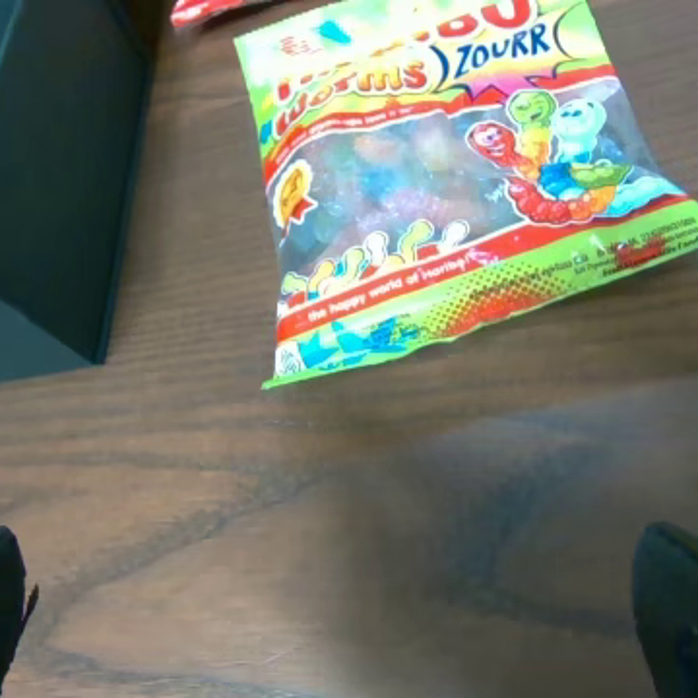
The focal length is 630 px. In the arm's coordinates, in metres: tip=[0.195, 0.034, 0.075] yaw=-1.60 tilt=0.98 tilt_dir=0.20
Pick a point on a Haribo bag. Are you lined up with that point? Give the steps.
Haribo bag: pixel (472, 196)
Going straight down, the gripper lands at: (420, 630)
Gap right in the image ~ 0.029 m
Gap up in the image ~ 0.126 m
Image right, in the arm's axes = (cos(yaw), sin(yaw)) = (cos(-1.60), sin(-1.60)) = (-0.029, -1.000)
Image up, in the arm's axes = (-sin(yaw), cos(yaw)) = (1.000, -0.029)
Move = gap right * image right + gap up * image up = 0.029 * (-0.029, -1.000) + 0.126 * (1.000, -0.029) = (0.125, -0.033) m
Goal = tip + move = (0.195, 0.034) + (0.125, -0.033) = (0.320, 0.001) m
Distance to move = sqrt(0.125**2 + (-0.033)**2) = 0.129 m
Lined up (within 0.02 m)? 0.129 >= 0.02, so no
